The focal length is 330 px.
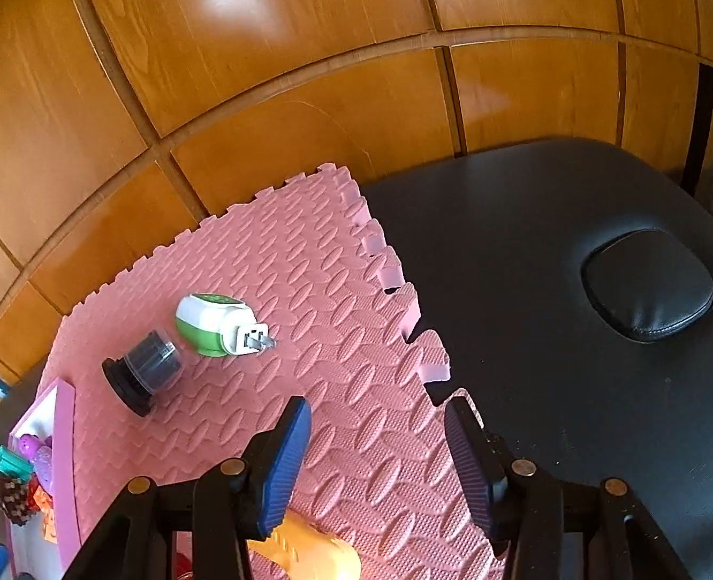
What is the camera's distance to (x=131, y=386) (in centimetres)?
20.1

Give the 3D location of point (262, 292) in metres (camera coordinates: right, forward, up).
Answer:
(-0.083, 0.282, -0.001)

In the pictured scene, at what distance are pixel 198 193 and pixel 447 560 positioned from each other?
1.553 feet

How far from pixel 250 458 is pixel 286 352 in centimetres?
15.1

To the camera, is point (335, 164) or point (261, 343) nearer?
point (261, 343)

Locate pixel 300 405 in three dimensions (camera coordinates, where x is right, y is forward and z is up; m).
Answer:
(-0.020, 0.107, -0.039)

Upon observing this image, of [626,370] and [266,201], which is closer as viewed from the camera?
[626,370]

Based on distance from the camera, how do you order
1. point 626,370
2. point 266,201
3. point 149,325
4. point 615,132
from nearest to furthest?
point 626,370 < point 149,325 < point 266,201 < point 615,132

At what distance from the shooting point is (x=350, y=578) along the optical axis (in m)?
0.104

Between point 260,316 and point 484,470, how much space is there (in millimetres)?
223

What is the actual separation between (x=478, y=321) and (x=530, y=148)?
31.4 cm

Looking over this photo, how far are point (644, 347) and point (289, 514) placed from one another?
25.6 cm

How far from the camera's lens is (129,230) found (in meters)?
0.406

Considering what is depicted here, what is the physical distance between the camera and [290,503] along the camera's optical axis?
0.154 metres

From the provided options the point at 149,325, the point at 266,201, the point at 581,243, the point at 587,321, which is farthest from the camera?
the point at 266,201

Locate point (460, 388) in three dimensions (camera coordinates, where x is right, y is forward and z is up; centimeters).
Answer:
(5.9, 17.6, -5.5)

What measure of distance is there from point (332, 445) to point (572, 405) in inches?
5.86

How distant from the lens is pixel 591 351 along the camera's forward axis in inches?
7.27

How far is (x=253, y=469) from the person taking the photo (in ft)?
0.243

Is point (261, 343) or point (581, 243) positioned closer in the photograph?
point (261, 343)

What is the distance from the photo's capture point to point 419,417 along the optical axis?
0.555 feet

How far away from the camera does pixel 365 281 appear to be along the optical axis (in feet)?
0.831

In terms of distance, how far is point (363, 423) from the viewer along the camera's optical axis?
6.98 inches
